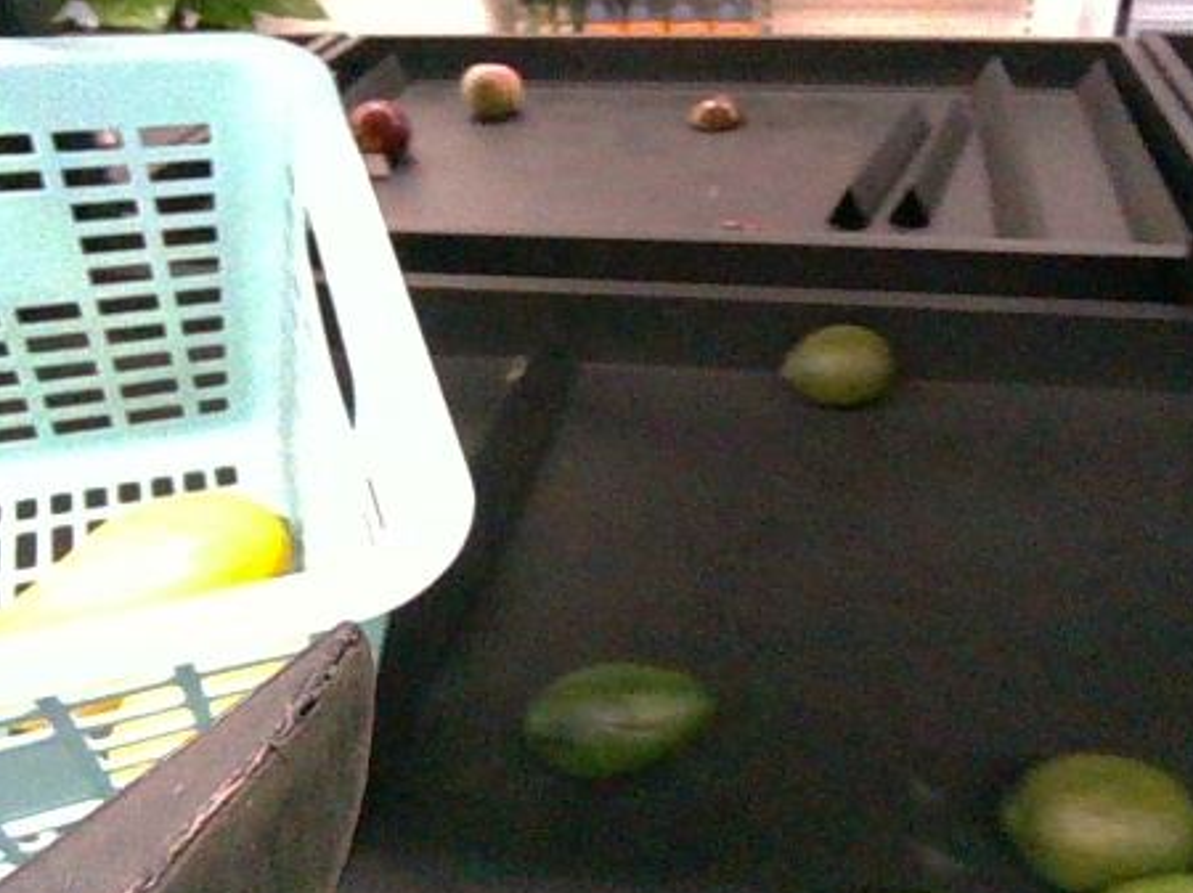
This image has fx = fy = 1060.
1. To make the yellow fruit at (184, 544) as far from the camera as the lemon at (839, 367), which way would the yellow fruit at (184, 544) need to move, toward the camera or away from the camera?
away from the camera
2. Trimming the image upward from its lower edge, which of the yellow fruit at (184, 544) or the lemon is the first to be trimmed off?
the yellow fruit
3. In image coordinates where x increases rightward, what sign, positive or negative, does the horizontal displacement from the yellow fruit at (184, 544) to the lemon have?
positive
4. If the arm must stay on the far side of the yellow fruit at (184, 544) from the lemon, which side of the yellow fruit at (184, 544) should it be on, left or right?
left
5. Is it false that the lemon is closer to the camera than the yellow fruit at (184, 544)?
yes
